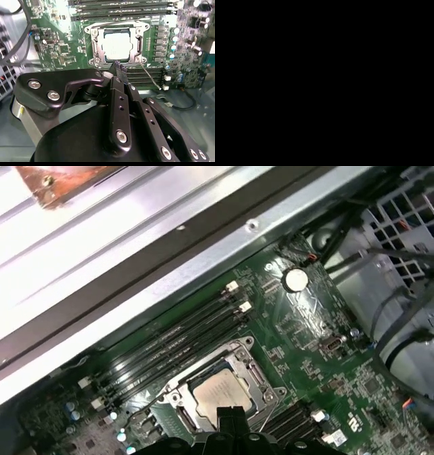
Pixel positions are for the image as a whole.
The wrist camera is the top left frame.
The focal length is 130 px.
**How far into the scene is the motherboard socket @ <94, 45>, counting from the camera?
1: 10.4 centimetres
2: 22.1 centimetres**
2

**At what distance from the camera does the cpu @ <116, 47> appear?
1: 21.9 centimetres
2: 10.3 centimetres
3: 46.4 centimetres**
1

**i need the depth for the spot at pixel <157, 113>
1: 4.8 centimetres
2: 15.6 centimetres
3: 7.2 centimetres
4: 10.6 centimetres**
4

